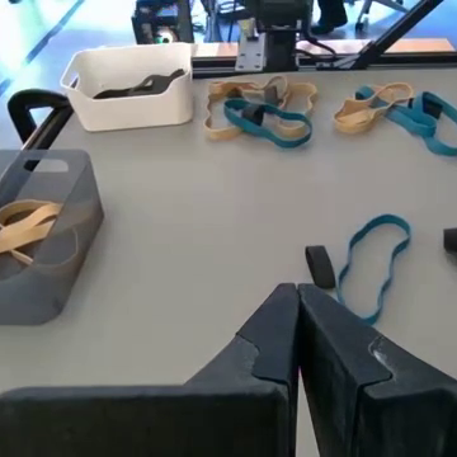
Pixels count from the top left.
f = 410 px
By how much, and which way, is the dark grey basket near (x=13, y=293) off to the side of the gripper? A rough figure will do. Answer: 9 in to the left.
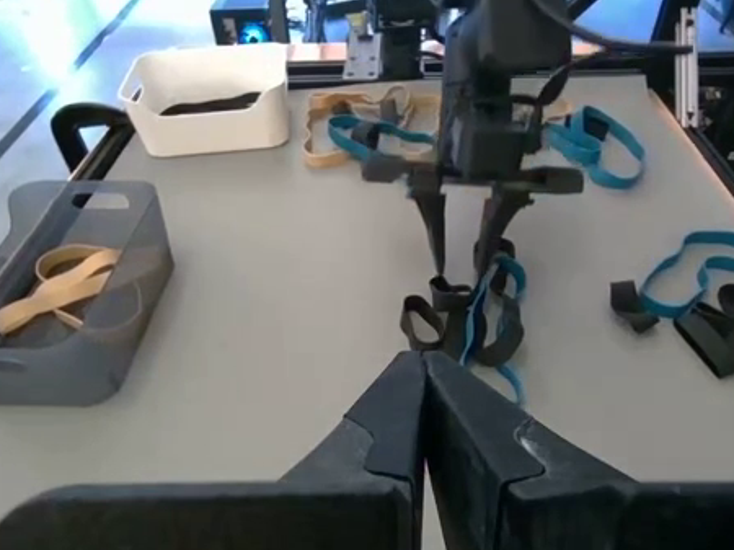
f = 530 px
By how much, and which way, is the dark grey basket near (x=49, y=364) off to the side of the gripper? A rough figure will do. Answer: 9 in to the left.
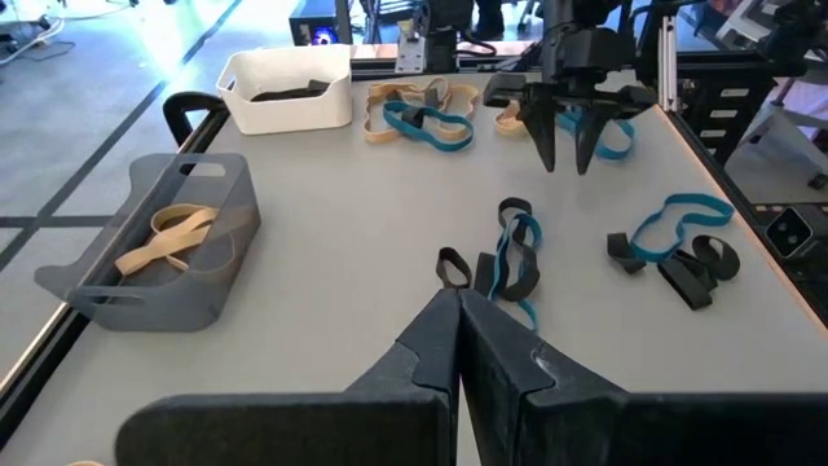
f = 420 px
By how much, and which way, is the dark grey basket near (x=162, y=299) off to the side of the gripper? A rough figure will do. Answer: 9 in to the left.
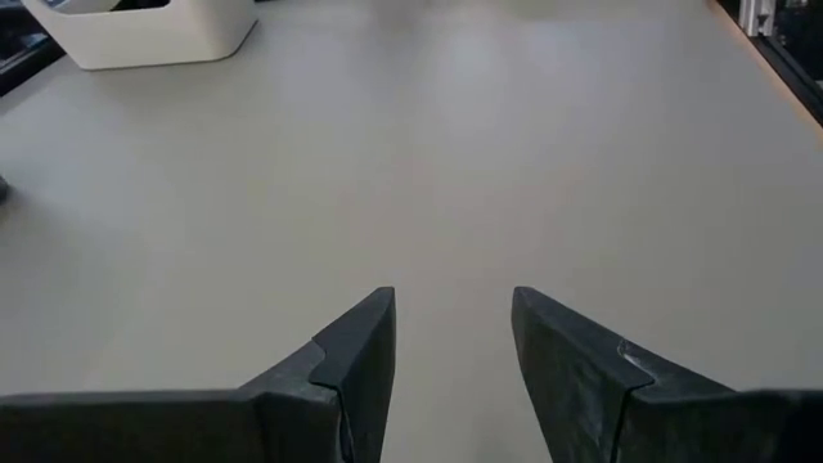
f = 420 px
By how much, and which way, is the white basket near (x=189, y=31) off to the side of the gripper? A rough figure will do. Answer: 9 in to the left.
